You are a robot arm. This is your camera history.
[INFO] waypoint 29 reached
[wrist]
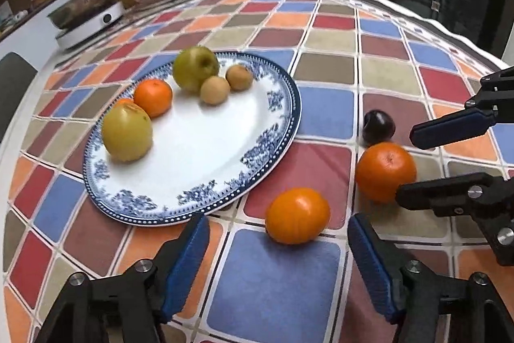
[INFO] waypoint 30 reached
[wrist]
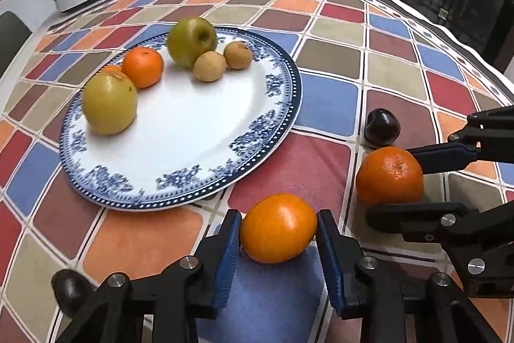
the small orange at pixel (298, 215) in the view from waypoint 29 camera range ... 5 inches.
